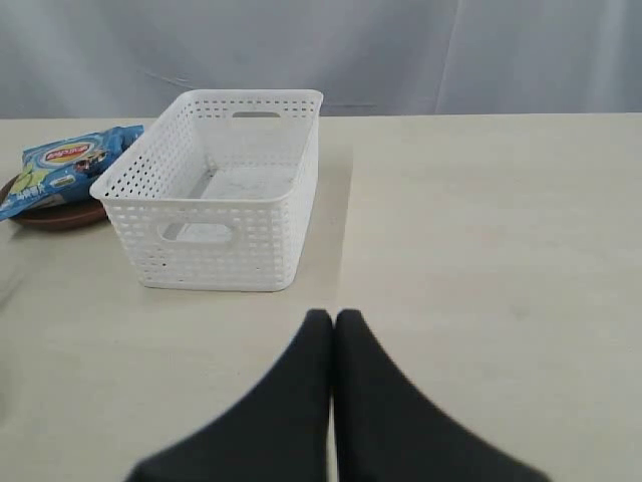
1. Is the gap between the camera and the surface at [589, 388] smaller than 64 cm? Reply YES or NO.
YES
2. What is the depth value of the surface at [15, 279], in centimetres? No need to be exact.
42
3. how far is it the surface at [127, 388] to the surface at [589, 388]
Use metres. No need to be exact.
0.29
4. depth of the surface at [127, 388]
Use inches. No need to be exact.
13
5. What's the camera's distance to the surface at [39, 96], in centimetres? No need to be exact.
102
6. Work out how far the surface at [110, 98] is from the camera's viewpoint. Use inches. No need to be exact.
40
